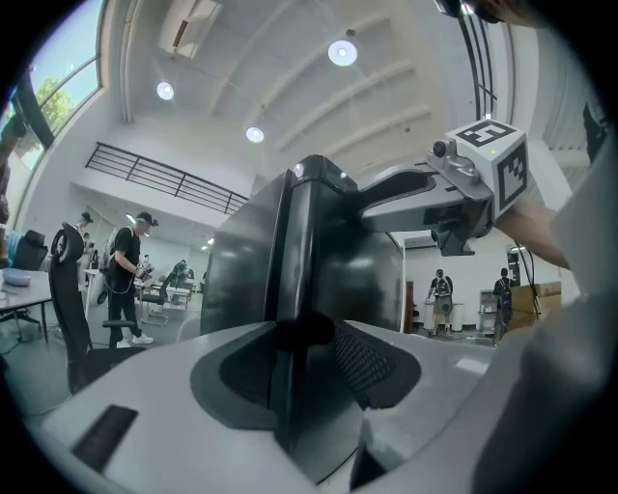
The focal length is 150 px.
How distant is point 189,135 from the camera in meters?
3.205

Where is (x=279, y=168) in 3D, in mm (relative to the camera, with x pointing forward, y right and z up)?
(5759, -1222, 3430)

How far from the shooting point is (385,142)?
4.474m

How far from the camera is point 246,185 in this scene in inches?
188.71

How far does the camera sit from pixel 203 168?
366.7 cm

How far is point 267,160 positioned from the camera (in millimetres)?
5364

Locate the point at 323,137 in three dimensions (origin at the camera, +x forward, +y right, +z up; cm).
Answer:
(484.6, 58.1, 429.0)

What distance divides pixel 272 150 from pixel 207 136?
8.790ft

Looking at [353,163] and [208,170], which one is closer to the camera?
[208,170]

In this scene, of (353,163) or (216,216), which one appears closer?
(216,216)

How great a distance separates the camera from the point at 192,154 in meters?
3.381

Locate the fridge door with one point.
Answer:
[295, 241]

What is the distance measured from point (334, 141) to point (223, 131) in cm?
418.9

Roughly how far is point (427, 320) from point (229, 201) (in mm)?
7007

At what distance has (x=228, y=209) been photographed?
4283 millimetres

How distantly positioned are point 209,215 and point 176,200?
1.040 meters

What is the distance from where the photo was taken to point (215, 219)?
389.8 centimetres

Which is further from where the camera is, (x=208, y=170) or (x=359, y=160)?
(x=359, y=160)
